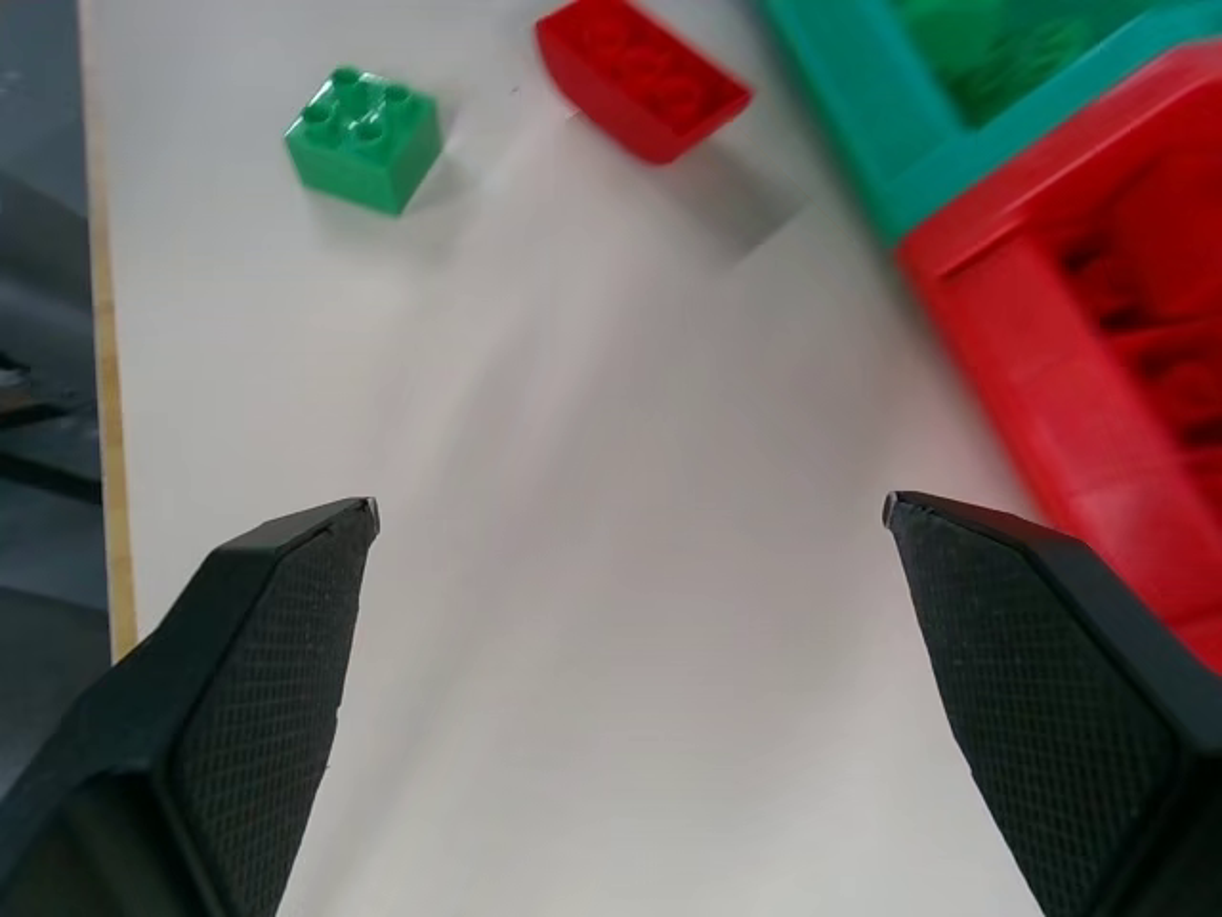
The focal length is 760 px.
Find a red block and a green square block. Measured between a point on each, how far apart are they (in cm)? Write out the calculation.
Red block: at (642, 75), depth ≈ 22.4 cm
Green square block: at (365, 138), depth ≈ 21.3 cm
Gap in the image plane ≈ 8.3 cm
Depth gap = 22.4 - 21.3 = 1.1 cm
Distance = √(gap in the image plane² + depth gap²) = √(8.3² + 1.1²) = 8.4 cm
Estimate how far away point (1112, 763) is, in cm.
6.2
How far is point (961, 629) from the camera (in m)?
0.085
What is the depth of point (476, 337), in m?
0.213
